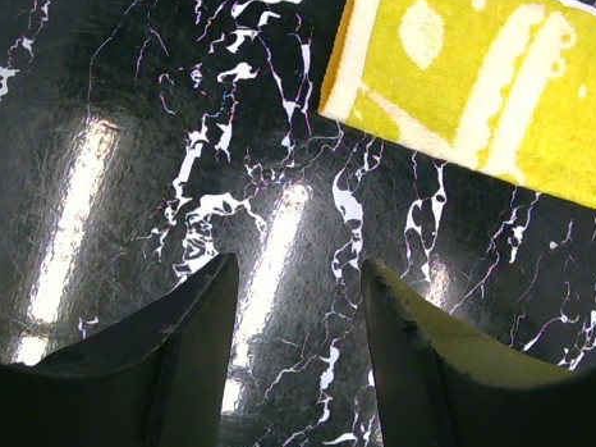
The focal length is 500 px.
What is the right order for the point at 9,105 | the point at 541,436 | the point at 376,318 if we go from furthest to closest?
1. the point at 9,105
2. the point at 376,318
3. the point at 541,436

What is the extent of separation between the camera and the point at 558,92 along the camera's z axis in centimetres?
32.3

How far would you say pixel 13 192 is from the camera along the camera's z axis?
10.63 inches

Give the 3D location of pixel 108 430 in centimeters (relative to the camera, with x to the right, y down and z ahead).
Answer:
(-2.1, 2.3, 5.6)

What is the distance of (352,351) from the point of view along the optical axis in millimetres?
331

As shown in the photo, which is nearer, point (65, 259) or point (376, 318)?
point (376, 318)

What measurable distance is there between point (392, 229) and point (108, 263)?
17.4 cm

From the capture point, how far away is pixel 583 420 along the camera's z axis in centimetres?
4.1

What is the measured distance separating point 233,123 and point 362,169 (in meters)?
0.09

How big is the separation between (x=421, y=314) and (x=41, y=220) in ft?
0.80

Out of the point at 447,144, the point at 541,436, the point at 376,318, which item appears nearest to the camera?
the point at 541,436

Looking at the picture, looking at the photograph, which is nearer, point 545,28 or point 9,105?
point 9,105

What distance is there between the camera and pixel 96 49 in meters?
0.27

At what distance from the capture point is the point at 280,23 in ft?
0.94

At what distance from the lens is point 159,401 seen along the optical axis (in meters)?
0.07

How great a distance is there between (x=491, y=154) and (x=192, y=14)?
7.92 inches

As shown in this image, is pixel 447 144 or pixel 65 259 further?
pixel 447 144

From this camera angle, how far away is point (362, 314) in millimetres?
328

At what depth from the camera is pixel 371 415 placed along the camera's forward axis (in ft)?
1.12

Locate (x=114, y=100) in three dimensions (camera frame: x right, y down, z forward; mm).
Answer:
(-101, -68, 273)

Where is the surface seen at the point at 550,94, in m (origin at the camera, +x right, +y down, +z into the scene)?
(0.167, -0.085, 0.321)

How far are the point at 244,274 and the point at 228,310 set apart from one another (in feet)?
0.56

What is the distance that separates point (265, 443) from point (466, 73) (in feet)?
0.88
